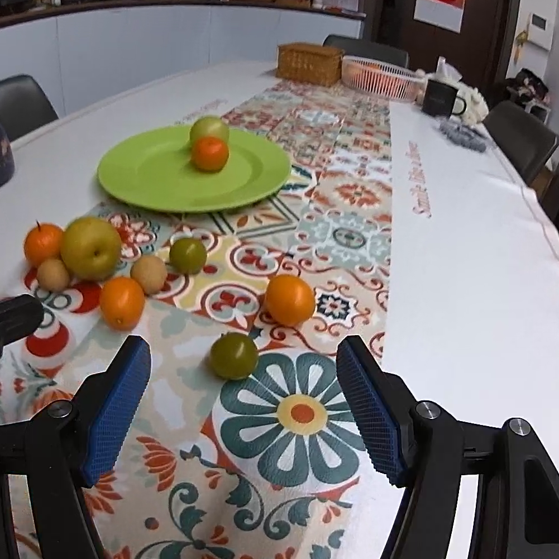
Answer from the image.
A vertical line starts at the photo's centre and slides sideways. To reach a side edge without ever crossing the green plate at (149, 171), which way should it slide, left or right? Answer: right
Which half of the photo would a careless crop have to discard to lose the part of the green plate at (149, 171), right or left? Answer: left
